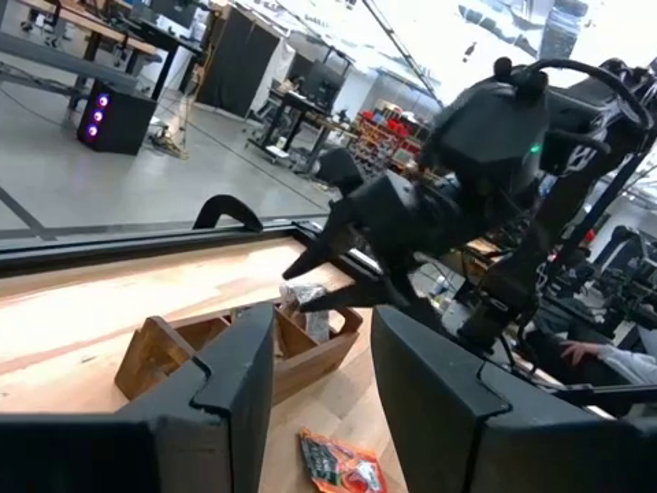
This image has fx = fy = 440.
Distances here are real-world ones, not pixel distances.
**Question:** How much distance lies between point (574, 36) and point (637, 200), point to point?
**Answer:** approximately 5.1 ft

**Question:** Distance, point (656, 26) to point (357, 374)?
**Answer:** approximately 15.2 ft

**Question:** which is deeper point (411, 103) or point (656, 26)
**Answer:** point (411, 103)

**Question:** How far away does point (637, 200) sit from the point where this was shot?
**Answer:** approximately 12.3 ft

